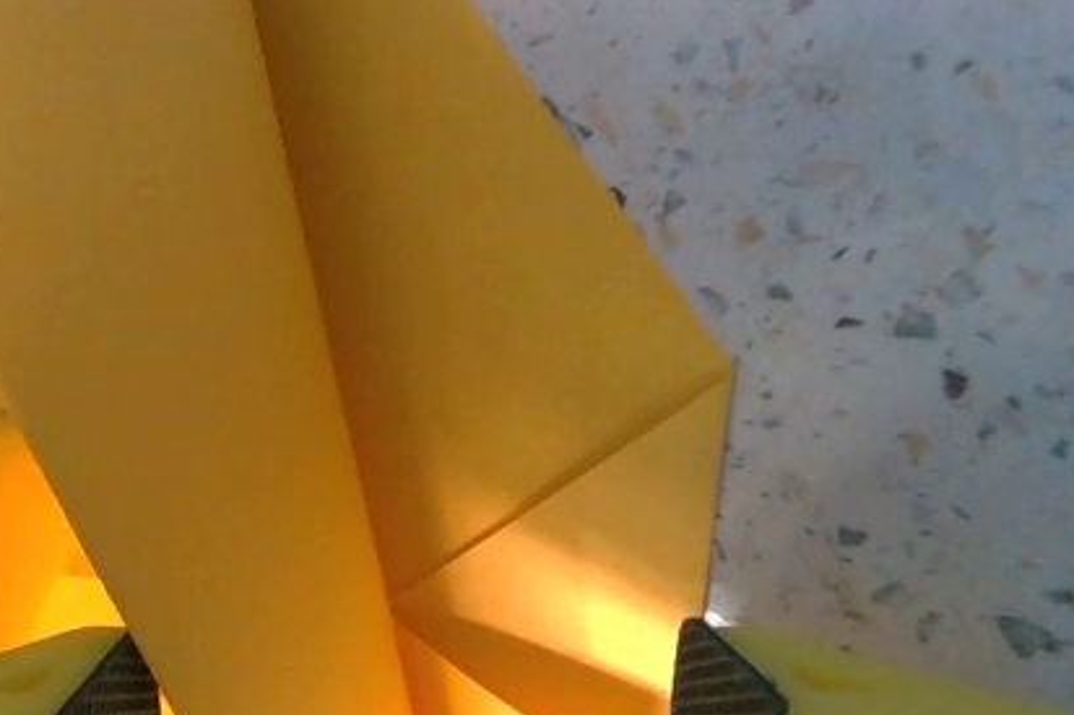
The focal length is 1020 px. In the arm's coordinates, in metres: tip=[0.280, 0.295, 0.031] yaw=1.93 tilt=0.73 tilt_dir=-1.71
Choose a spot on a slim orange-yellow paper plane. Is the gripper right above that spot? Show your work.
Slim orange-yellow paper plane: pixel (354, 380)
Going straight down, the gripper lands at: (548, 592)
Gap right in the image: about -0.026 m
Gap up in the image: about 0.021 m
Image right, in the arm's axes = (cos(yaw), sin(yaw)) = (cos(1.93), sin(1.93)) = (-0.352, 0.936)
Image up, in the arm's axes = (-sin(yaw), cos(yaw)) = (-0.936, -0.352)
Move = gap right * image right + gap up * image up = -0.026 * (-0.352, 0.936) + 0.021 * (-0.936, -0.352) = (-0.011, -0.032) m
Target = tip + move = (0.280, 0.295) + (-0.011, -0.032) = (0.269, 0.263) m
Distance to move = sqrt((-0.011)^2 + (-0.032)^2) = 0.034 m
Lined up (within 0.02 m)? 0.034 >= 0.02, so no
